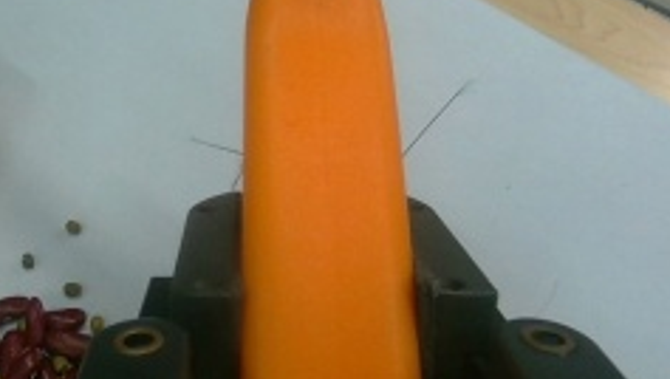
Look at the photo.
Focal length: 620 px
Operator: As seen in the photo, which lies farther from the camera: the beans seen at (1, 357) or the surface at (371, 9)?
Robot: beans seen at (1, 357)
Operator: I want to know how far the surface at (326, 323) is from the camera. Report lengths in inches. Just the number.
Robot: 3.1
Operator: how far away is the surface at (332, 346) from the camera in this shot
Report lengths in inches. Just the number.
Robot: 3.0
